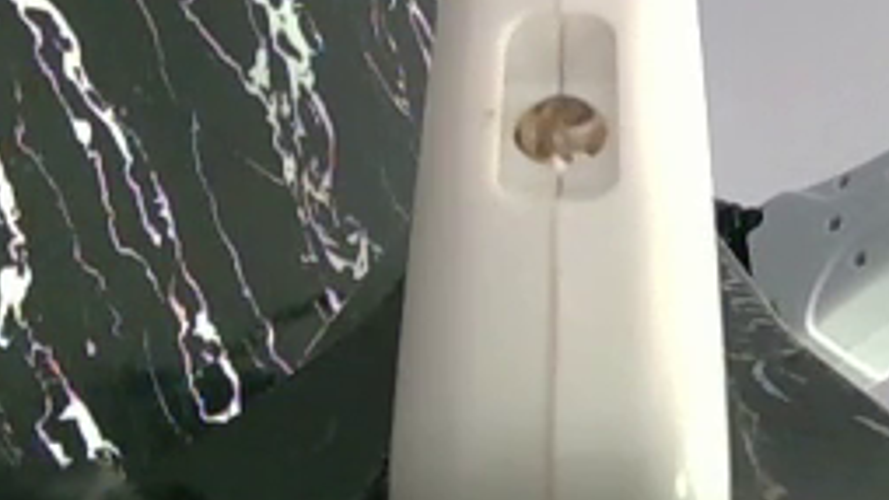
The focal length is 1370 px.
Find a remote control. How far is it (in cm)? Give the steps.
Location: (565, 243)
Edge pixels: (411, 286), (719, 286)
Span in the image = 719 - 411 = 308 px
Physical span ≈ 1.6 cm
Distance = focal length × physical span / span in the image = 1370 × 1.6 / 308 = 7.1 cm
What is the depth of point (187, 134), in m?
0.42
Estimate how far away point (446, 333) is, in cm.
6.8
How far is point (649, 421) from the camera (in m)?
0.07
